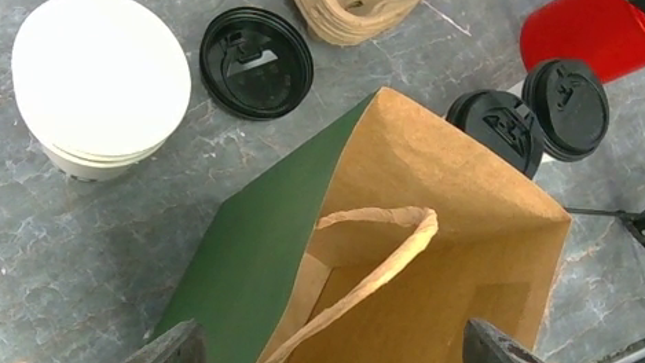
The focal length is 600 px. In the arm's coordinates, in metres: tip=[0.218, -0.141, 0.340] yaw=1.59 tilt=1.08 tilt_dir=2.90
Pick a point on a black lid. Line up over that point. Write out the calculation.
Black lid: at (255, 51)
Spot straight below the gripper: (147, 339)
Error right in the image ≈ 0.075 m
Error up in the image ≈ 0.235 m
Image right, in the arm's axes = (cos(yaw), sin(yaw)) = (cos(1.59), sin(1.59)) = (-0.019, 1.000)
Image up, in the arm's axes = (-sin(yaw), cos(yaw)) = (-1.000, -0.019)
Move = error right × image right + error up × image up = 0.075 × (-0.019, 1.000) + 0.235 × (-1.000, -0.019) = (-0.236, 0.071) m
New position = tip + move = (0.218, -0.141) + (-0.236, 0.071) = (-0.018, -0.070) m
Distance to move = √((-0.236)² + 0.071²) = 0.246 m
Already lined up (within 0.02 m)? 0.246 ≥ 0.02, so no
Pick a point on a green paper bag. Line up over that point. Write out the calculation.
Green paper bag: at (348, 343)
Spot straight below the gripper: (147, 339)
Error right in the image ≈ 0.105 m
Error up in the image ≈ -0.003 m
Image right, in the arm's axes = (cos(yaw), sin(yaw)) = (cos(1.59), sin(1.59)) = (-0.019, 1.000)
Image up, in the arm's axes = (-sin(yaw), cos(yaw)) = (-1.000, -0.019)
Move = error right × image right + error up × image up = 0.105 × (-0.019, 1.000) + (-0.003) × (-1.000, -0.019) = (0.001, 0.105) m
New position = tip + move = (0.218, -0.141) + (0.001, 0.105) = (0.219, -0.036) m
Distance to move = √(0.001² + 0.105²) = 0.105 m
Already lined up (within 0.02 m)? 0.105 ≥ 0.02, so no
